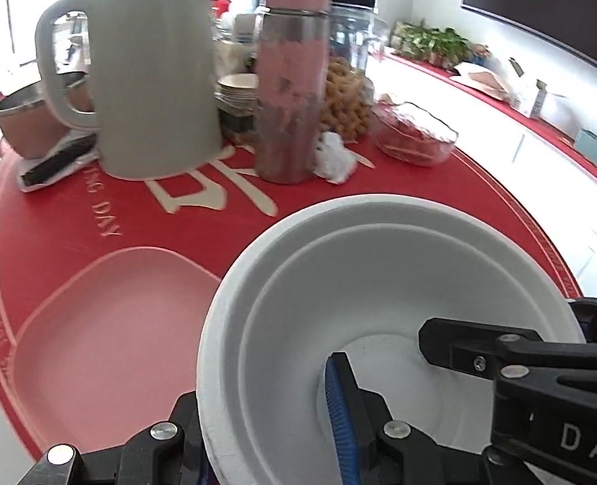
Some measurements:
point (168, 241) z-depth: 11.4 in.
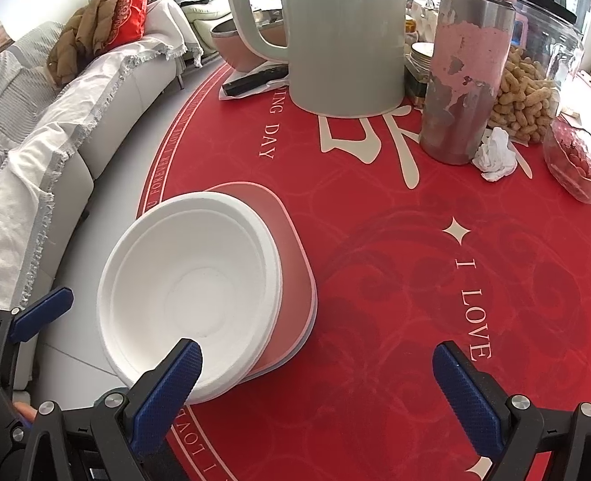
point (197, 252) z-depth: 7.6 in.
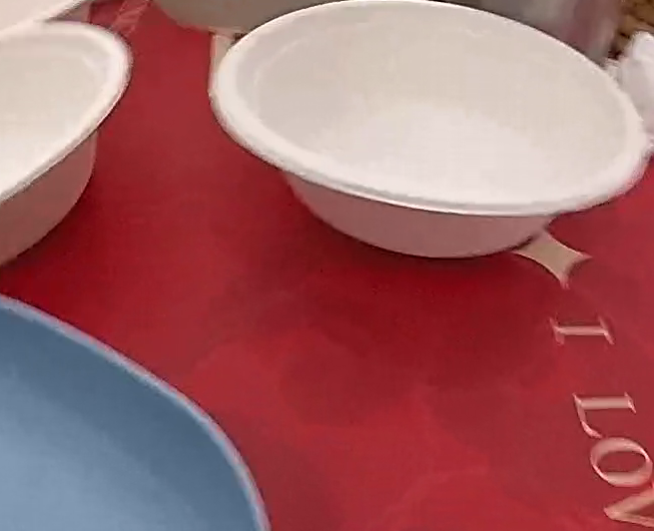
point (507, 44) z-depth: 8.7 in.
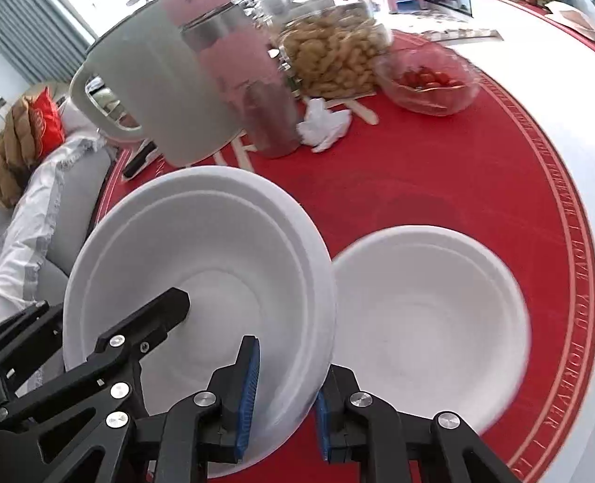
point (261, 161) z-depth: 13.0 in.
